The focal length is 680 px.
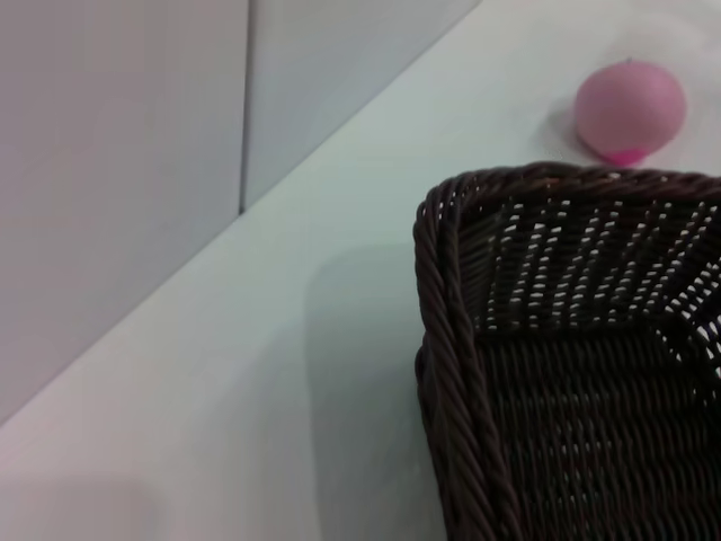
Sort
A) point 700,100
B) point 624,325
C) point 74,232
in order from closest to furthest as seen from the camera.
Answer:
point 74,232
point 624,325
point 700,100

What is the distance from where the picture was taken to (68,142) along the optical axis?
227mm

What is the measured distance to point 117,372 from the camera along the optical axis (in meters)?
0.310

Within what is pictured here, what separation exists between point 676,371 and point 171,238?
0.259 meters

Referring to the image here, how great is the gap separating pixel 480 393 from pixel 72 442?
0.567ft

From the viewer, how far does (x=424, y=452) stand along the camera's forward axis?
31.1 cm

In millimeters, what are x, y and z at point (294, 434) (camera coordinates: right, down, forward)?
(-26, 72, 306)

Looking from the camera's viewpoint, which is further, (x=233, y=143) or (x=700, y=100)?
(x=700, y=100)

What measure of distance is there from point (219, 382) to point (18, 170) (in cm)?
13.5

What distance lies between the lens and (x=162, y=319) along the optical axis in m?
0.328

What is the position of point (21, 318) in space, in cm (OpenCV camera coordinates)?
(-12.4, 1.7, 25.9)

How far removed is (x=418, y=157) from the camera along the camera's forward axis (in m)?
0.422

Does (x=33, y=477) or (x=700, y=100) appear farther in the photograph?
(x=700, y=100)

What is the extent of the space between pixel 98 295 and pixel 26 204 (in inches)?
2.96

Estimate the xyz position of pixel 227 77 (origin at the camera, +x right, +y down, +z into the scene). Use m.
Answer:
(-0.052, -0.081, 0.286)

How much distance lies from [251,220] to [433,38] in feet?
0.684

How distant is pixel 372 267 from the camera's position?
36.7cm

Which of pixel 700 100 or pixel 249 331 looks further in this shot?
pixel 700 100

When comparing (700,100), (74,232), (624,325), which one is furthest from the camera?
(700,100)

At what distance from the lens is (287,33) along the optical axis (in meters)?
0.308

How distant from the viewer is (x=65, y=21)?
0.199m

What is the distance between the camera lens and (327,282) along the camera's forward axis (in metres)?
0.357

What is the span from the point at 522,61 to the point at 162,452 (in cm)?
36.8
